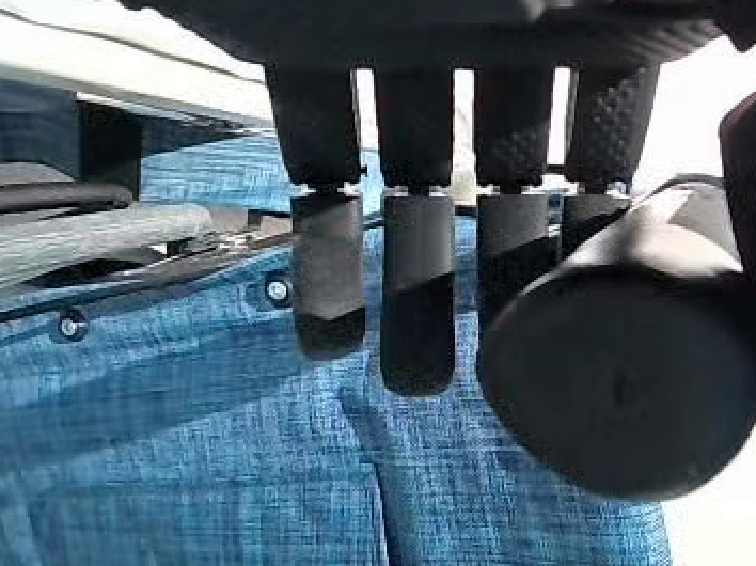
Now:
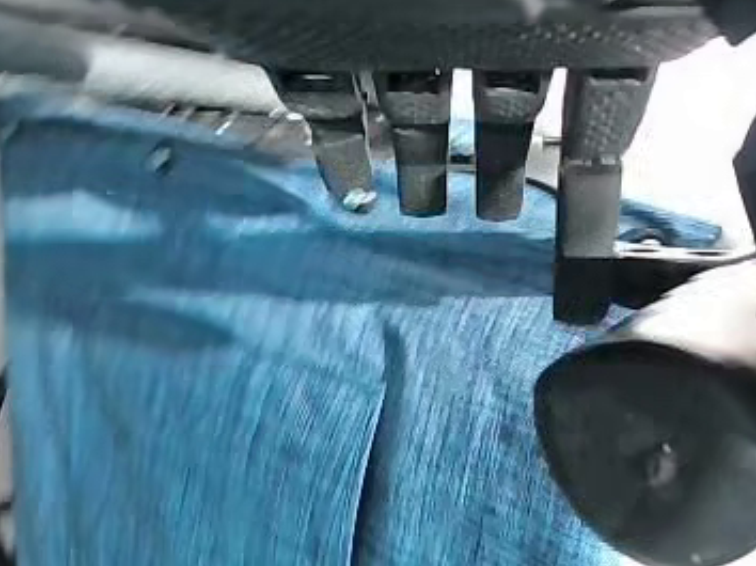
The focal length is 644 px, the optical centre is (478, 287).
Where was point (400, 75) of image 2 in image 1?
on the gripper
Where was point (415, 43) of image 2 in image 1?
on the gripper
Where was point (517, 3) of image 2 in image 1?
on the gripper
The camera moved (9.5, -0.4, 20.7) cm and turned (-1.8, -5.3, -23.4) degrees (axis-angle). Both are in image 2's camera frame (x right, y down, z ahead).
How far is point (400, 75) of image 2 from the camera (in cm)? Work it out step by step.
Same point in image 1: it moves with the camera, so can't triangulate
Estimated depth: about 10.9 cm
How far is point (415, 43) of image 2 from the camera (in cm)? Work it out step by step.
Same point in image 1: it moves with the camera, so can't triangulate
Estimated depth: about 7.7 cm
